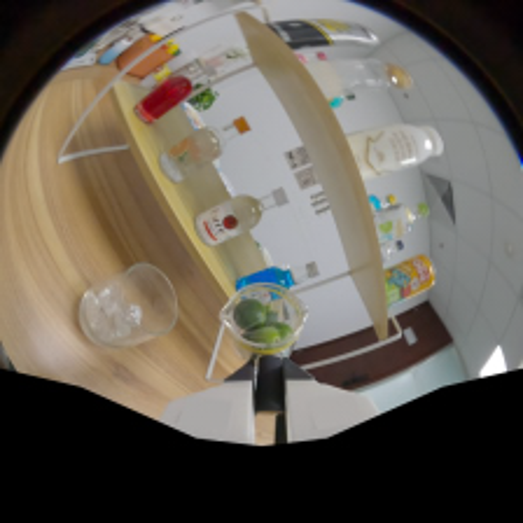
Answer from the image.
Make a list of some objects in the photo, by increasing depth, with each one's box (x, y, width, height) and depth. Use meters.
1. white bottle: [346, 124, 98, 56]; 0.146 m
2. clear glass bottle: [159, 117, 91, 65]; 0.163 m
3. clear glass bottle: [374, 203, 56, 42]; 0.187 m
4. glass with ice cubes: [79, 264, 98, 84]; 0.193 m
5. clear glass bottle: [194, 189, 93, 56]; 0.193 m
6. yellow orange can: [385, 254, 52, 52]; 0.215 m
7. blue bottle: [236, 262, 84, 28]; 0.234 m

